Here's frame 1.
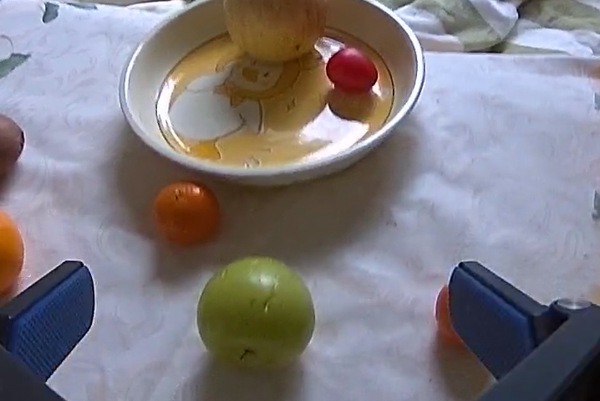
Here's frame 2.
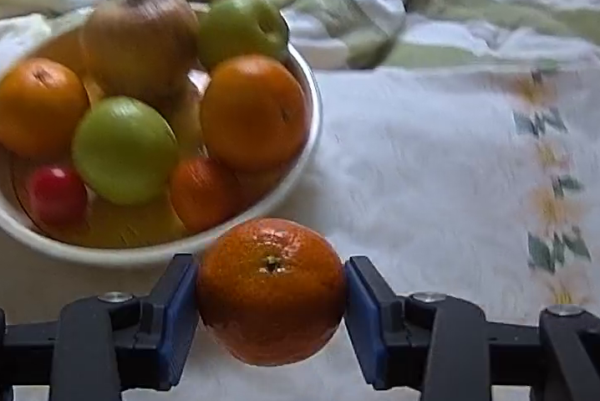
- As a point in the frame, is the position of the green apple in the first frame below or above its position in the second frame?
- Below.
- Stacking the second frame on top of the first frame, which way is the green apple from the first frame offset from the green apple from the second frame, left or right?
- Right.
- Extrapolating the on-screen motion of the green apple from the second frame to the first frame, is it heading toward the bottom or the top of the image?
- The bottom.
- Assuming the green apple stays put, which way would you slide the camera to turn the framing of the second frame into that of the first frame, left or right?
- Left.
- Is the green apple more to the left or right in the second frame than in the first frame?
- Left.
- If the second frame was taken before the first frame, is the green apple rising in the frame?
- No.
